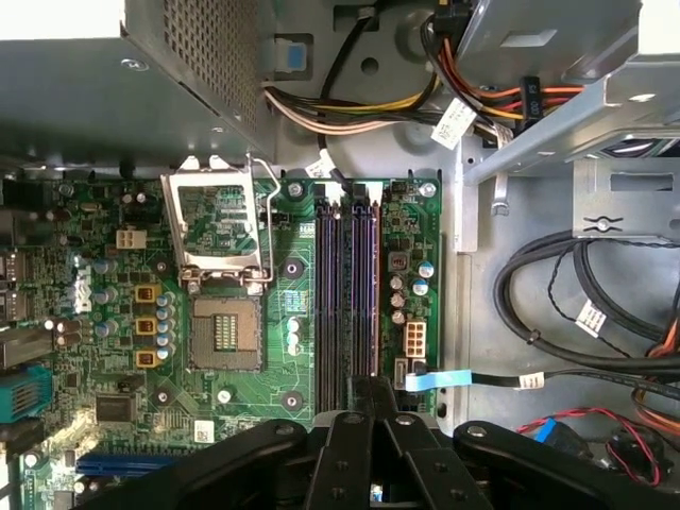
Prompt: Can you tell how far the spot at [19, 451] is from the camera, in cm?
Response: 23.2 cm.

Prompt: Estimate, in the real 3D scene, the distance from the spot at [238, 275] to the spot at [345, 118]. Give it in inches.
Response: 4.0 in.

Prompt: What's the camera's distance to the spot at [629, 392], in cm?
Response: 23.4 cm.

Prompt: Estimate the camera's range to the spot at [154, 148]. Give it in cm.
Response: 19.7 cm.

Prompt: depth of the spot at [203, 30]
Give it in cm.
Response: 13.4 cm.

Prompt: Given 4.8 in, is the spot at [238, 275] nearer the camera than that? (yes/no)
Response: No.

